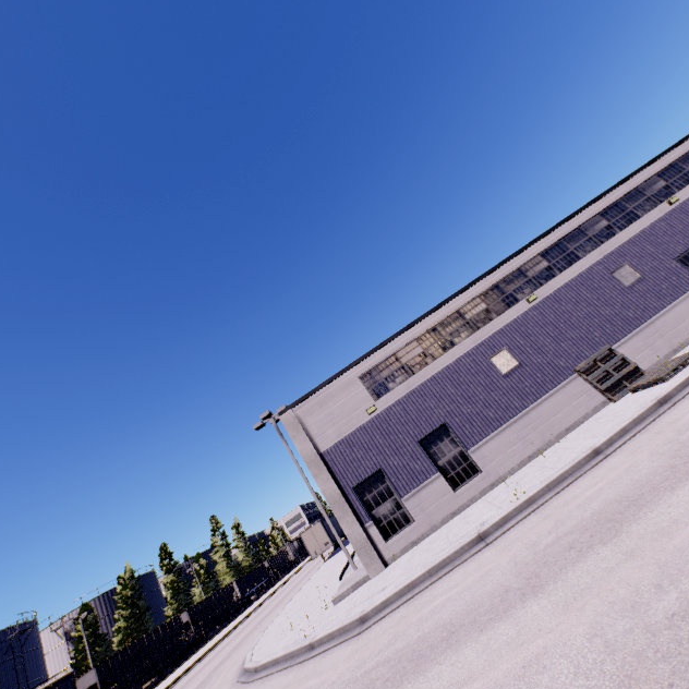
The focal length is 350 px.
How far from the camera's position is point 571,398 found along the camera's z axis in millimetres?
15125

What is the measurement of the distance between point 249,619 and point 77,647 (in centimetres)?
2557

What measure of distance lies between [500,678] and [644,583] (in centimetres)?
222

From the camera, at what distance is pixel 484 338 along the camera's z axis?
54.6 feet

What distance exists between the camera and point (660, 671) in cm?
329

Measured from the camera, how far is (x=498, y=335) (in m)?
16.6

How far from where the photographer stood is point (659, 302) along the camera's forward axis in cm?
1601

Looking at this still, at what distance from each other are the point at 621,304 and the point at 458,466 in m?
10.7

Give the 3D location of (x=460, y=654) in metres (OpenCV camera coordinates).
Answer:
(1.89, 5.05, 5.65)

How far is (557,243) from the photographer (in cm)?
1797

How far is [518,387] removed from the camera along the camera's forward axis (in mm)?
15614

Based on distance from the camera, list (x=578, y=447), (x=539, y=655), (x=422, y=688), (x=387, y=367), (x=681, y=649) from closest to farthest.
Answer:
(x=681, y=649) < (x=539, y=655) < (x=422, y=688) < (x=578, y=447) < (x=387, y=367)

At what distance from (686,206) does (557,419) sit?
42.8 ft

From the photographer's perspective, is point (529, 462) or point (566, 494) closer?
point (566, 494)

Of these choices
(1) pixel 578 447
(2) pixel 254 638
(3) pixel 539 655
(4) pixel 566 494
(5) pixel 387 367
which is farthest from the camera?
(2) pixel 254 638

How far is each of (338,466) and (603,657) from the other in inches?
485

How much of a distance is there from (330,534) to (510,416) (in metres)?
28.3

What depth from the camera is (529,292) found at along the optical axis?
679 inches

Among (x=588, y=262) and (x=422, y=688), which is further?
(x=588, y=262)

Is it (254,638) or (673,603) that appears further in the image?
(254,638)

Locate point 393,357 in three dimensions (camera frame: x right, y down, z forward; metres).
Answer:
(2.39, 0.65, 17.14)

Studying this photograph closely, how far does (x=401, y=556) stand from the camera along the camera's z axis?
13938 millimetres

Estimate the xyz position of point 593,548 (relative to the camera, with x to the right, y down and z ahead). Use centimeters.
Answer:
(426, 351, 596)
